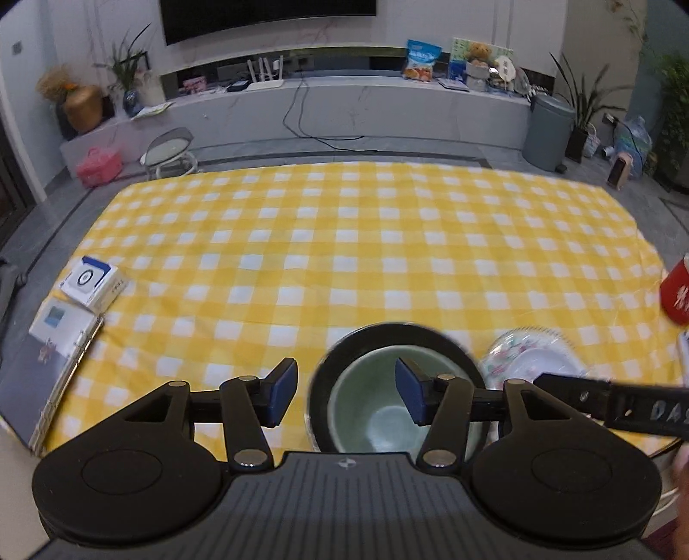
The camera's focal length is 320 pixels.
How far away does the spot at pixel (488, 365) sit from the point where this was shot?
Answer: 11.3 in.
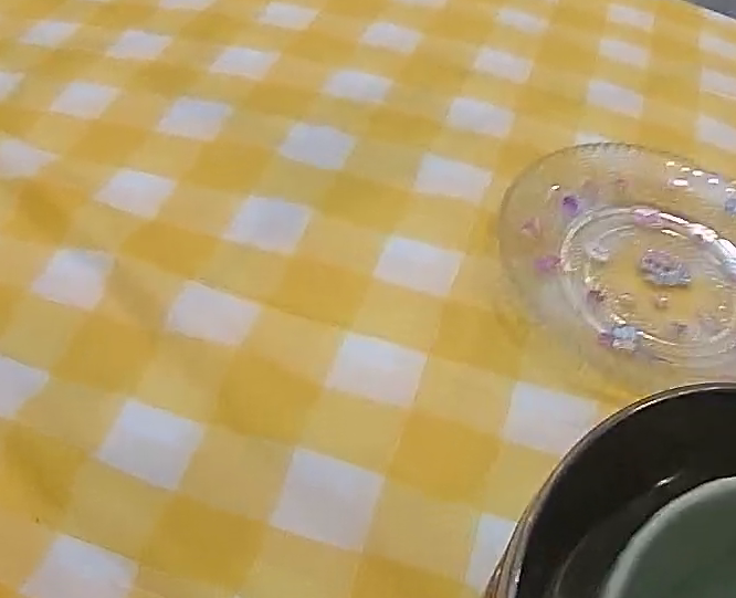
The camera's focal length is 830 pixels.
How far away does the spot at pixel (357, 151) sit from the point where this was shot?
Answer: 14.5 in.
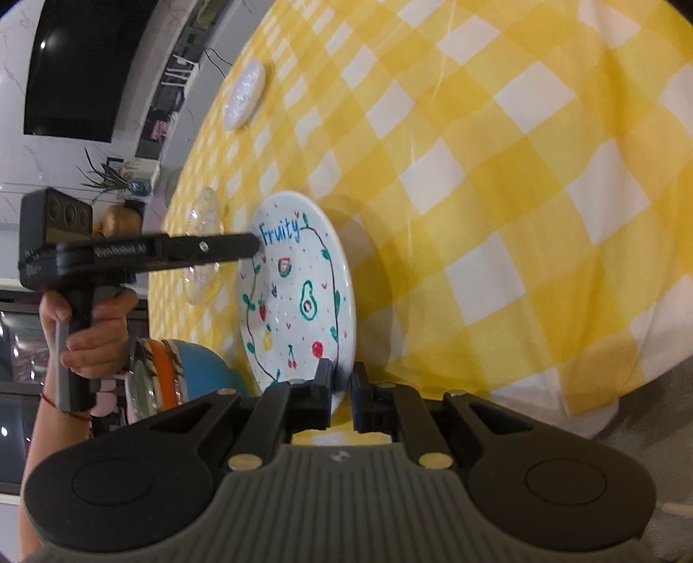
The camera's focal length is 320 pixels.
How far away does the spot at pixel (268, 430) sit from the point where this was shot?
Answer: 2.7 in.
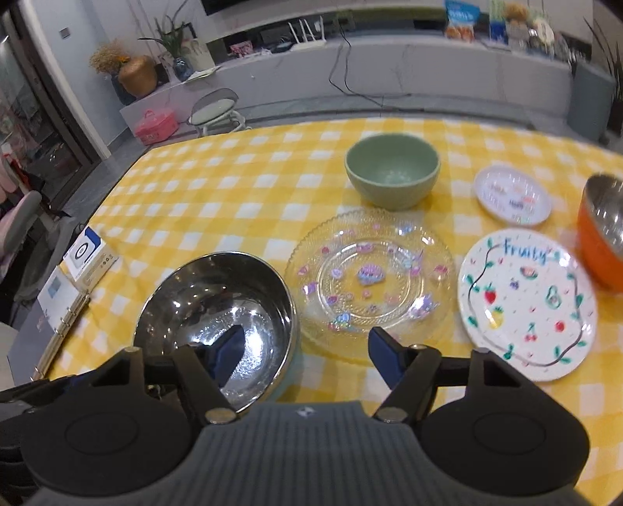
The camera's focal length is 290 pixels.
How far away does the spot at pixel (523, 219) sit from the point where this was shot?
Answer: 9.4 in.
